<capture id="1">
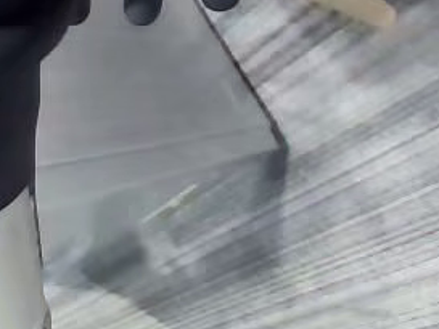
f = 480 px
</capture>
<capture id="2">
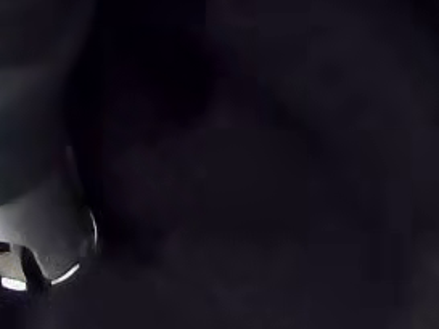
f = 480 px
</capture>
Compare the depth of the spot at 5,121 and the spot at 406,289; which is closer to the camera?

spot at 5,121

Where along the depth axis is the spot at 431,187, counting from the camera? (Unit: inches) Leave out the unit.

3.7

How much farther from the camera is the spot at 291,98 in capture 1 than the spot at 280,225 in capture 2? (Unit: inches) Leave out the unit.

21.1

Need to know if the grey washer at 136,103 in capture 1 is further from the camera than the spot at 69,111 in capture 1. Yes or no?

yes

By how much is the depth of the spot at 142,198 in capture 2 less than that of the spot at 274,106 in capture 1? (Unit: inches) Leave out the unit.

21.6

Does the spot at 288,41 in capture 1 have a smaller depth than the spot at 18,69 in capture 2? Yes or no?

no

